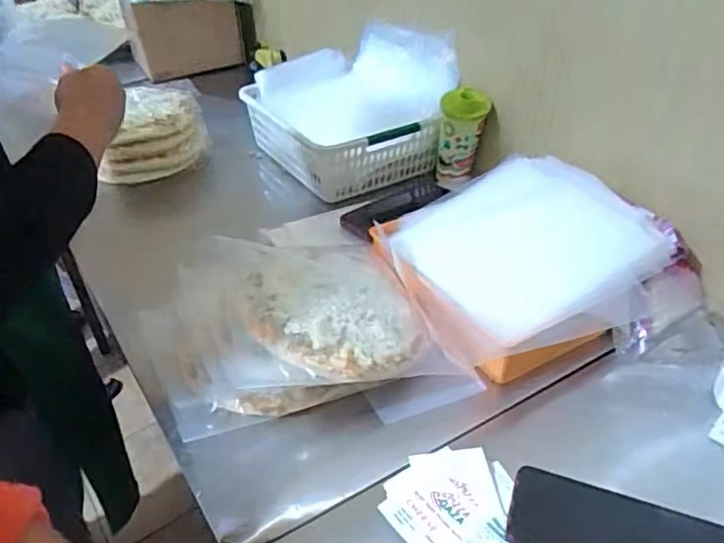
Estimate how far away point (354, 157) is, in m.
0.923
